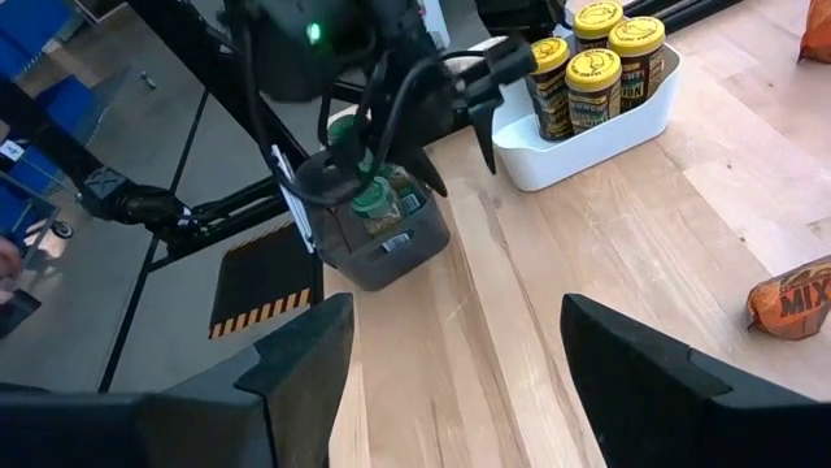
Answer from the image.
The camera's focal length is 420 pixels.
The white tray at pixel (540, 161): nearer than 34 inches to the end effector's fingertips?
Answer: yes
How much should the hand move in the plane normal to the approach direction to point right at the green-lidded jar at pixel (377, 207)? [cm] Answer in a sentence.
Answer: Move the gripper 5 centimetres to the left and 7 centimetres down.
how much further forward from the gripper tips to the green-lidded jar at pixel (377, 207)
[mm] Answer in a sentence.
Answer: Moving straight along its axis, the tool tip reaches the level of the green-lidded jar at pixel (377, 207) after 313 millimetres.
